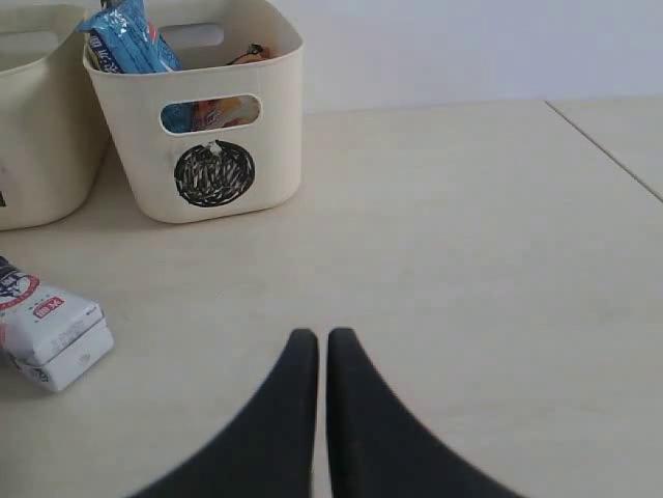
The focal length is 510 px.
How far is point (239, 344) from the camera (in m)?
0.353
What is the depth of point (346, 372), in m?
0.094
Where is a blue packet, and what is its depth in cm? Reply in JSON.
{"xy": [125, 44], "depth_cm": 41.8}
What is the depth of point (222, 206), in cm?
46.1
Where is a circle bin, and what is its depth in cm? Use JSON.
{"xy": [265, 145], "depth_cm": 43.8}
